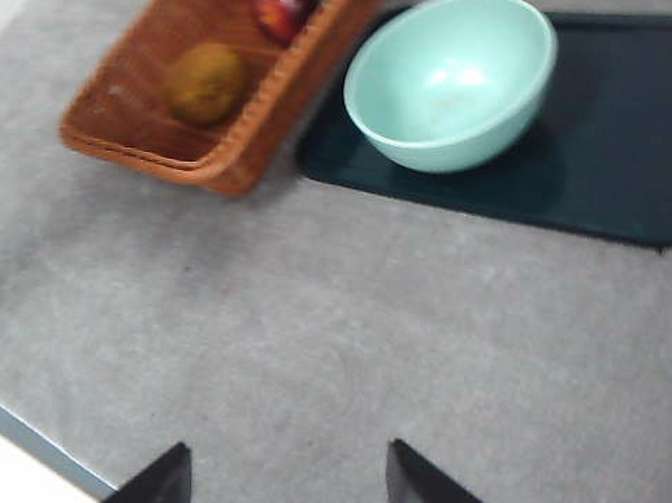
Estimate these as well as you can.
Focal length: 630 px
- If you cut the picture in two and binned the half with the part of the plate at (637, 162), which half, left or right, did you bin?
- Right
- To centre the plate at (637, 162) in a zoomed-in view, which direction should the view window pan, right or left?
- Right
